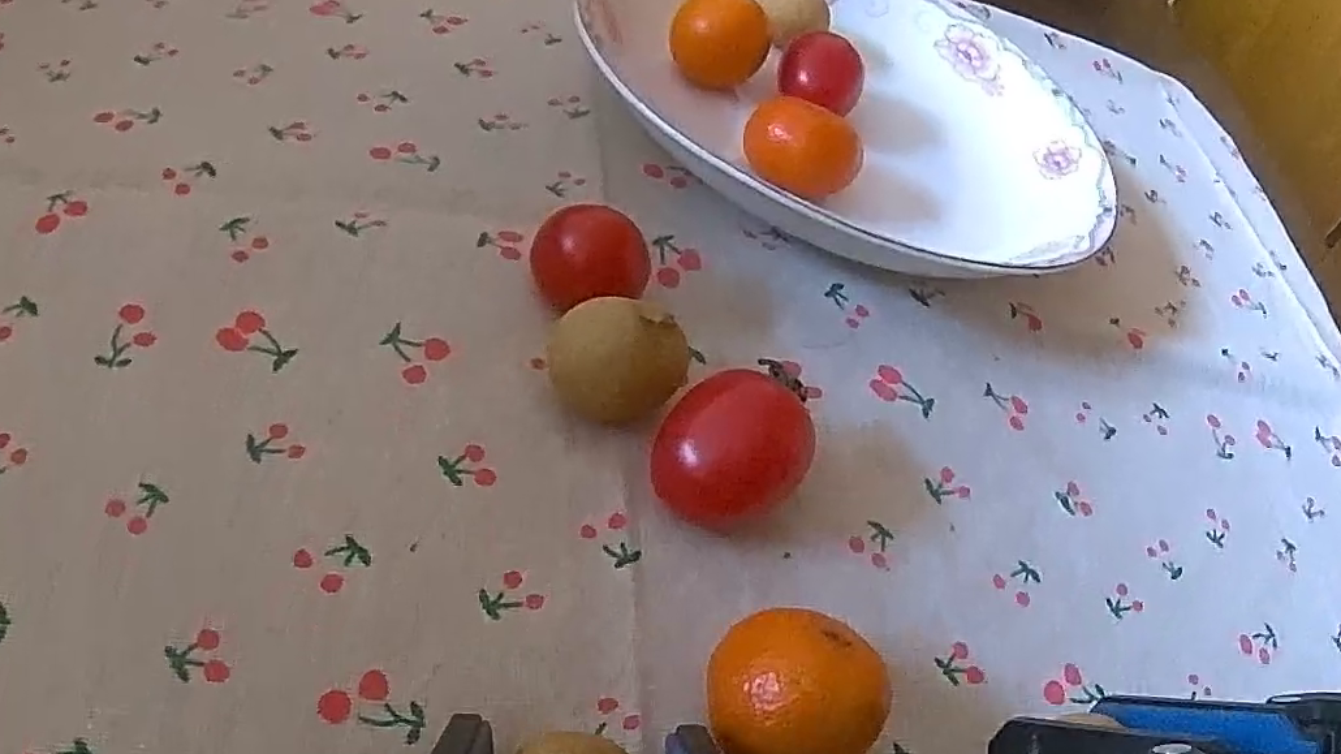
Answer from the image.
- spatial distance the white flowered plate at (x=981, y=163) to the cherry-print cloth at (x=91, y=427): 29 centimetres
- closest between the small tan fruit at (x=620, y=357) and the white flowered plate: the small tan fruit
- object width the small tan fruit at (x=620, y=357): 3 centimetres
